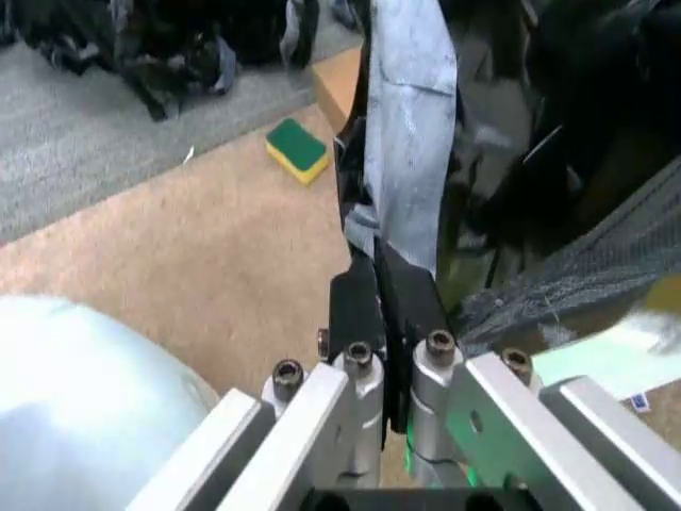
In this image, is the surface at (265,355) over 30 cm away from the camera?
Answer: yes
